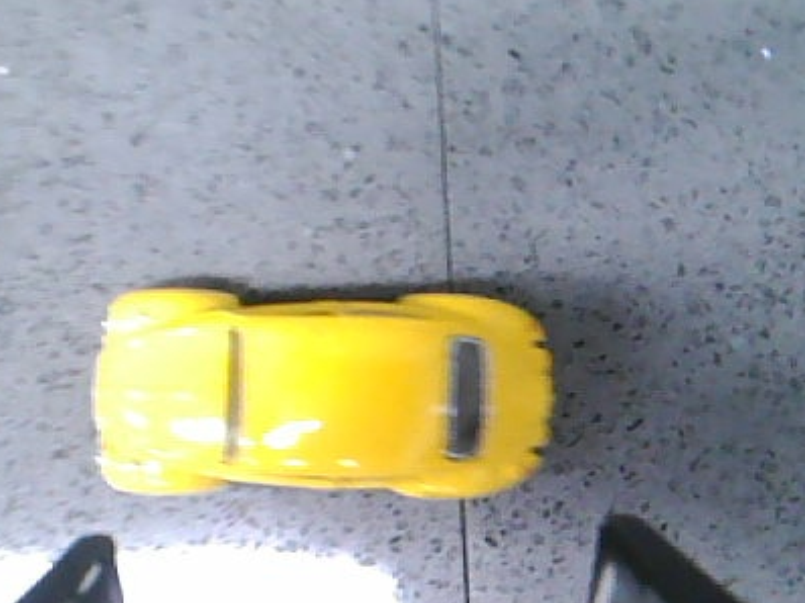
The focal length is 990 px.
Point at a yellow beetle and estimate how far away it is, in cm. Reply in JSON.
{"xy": [415, 393], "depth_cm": 20.9}
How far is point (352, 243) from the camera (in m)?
0.248
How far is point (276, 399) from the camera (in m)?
0.209
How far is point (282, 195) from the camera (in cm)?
24.9
